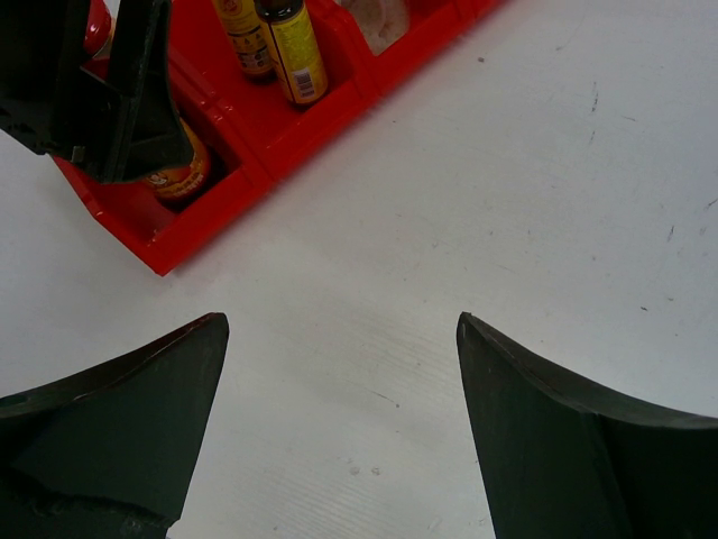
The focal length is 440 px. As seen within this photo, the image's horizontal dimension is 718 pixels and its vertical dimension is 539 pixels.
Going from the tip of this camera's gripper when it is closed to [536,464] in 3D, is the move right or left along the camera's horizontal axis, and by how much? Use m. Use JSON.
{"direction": "right", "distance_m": 0.041}

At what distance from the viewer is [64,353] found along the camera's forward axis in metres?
0.368

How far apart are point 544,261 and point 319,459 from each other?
0.233 m

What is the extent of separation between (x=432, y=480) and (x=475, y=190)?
0.233 m

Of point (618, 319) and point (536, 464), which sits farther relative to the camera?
point (618, 319)

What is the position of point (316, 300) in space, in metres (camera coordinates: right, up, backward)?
(-0.035, -0.020, -0.360)

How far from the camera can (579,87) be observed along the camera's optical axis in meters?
0.400

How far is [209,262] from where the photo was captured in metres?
0.381

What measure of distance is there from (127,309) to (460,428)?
29.0 centimetres

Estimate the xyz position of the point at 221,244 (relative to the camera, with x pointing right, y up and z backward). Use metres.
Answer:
(-0.121, 0.028, -0.385)

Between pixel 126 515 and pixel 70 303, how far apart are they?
14.18 inches

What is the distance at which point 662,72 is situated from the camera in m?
0.396

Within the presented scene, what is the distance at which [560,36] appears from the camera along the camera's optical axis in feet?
1.379

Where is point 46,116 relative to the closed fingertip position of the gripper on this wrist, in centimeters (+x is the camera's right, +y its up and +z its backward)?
(-14.6, 9.5, -6.2)

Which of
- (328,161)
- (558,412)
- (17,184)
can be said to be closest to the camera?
(558,412)

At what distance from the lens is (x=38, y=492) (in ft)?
0.210

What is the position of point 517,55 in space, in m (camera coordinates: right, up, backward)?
(0.152, 0.212, -0.418)

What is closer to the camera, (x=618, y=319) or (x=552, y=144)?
(x=618, y=319)

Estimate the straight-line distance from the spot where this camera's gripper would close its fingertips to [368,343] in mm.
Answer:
199

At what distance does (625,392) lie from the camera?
314mm

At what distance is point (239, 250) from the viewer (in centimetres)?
38.1

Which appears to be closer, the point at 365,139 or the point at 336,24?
the point at 336,24

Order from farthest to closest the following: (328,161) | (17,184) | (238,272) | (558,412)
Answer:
(17,184)
(328,161)
(238,272)
(558,412)

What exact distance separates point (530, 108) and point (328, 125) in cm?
18.6

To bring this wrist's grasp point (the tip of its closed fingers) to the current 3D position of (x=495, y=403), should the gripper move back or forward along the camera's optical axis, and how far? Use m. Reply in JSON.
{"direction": "back", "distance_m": 0.039}

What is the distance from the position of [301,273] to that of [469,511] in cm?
21.7

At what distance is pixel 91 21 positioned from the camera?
0.295 m
